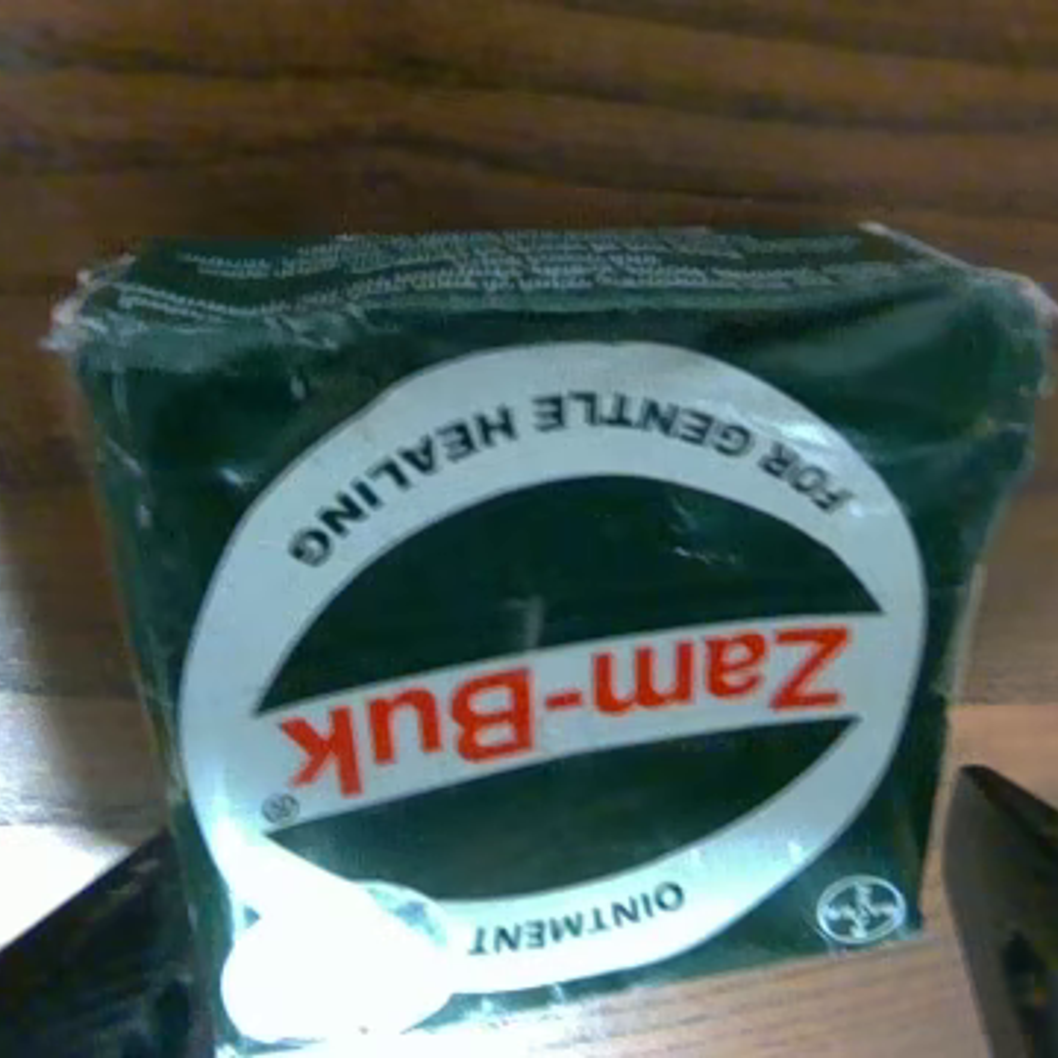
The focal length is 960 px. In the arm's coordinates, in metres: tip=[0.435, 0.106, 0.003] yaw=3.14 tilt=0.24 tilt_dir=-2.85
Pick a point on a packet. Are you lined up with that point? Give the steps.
Packet: pixel (553, 486)
Spot straight below the gripper: (553, 874)
Offset right in the picture: about -0.003 m
Offset up in the picture: about 0.045 m
Picture right, in the arm's axes = (cos(yaw), sin(yaw)) = (cos(3.14), sin(3.14)) = (-1.000, 0.002)
Picture up, in the arm's axes = (-sin(yaw), cos(yaw)) = (-0.002, -1.000)
Move = offset right * picture right + offset up * picture up = -0.003 * (-1.000, 0.002) + 0.045 * (-0.002, -1.000) = (0.003, -0.045) m
New position = tip + move = (0.435, 0.106) + (0.003, -0.045) = (0.438, 0.061) m
Distance to move = sqrt(0.003^2 + (-0.045)^2) = 0.045 m
Lined up (within 0.02 m)? 0.045 >= 0.02, so no
